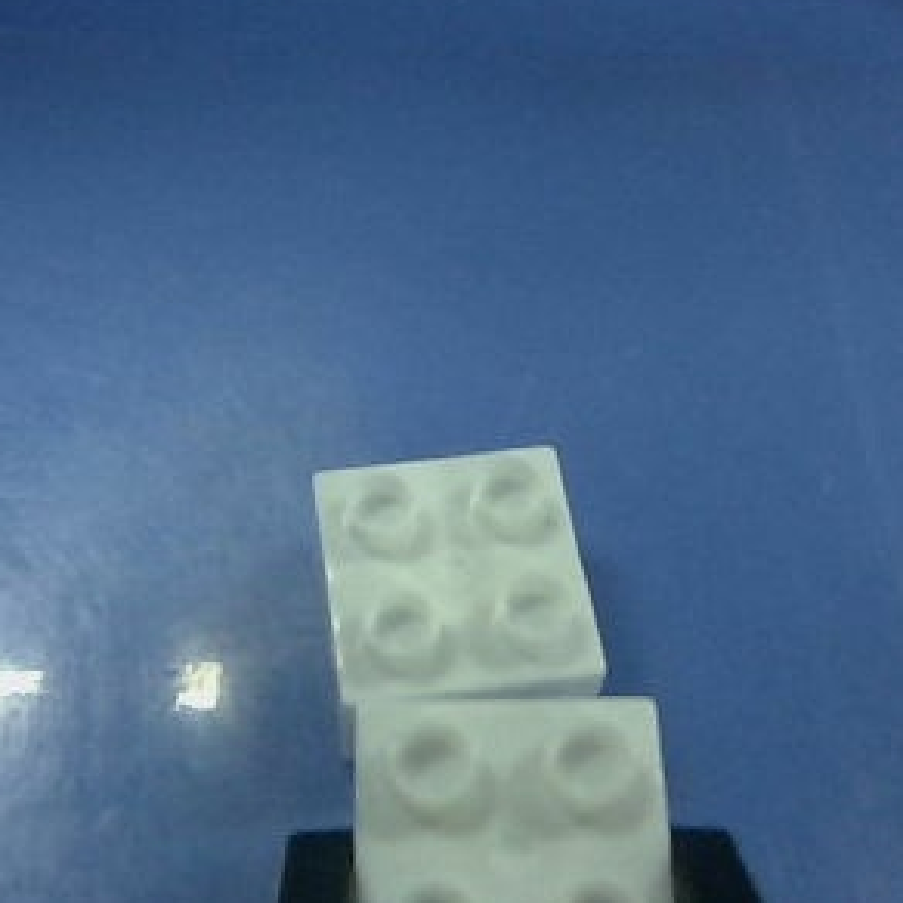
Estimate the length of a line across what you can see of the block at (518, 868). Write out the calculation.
Real size ≈ 3.1 cm
Endpoints: (357, 868), (669, 868)
Size in pixels = 669 - 357 = 312 px
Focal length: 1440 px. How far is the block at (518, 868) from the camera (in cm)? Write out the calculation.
Distance = focal length × real size / size in pixels = 1440 × 3.1 / 312 = 14.3 cm
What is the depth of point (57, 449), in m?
0.209
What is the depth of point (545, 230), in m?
0.234
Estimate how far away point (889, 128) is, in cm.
24.8
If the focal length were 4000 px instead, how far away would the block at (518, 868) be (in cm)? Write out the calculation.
Distance = focal length × real size / size in pixels = 4000 × 3.1 / 312 = 39.7 cm
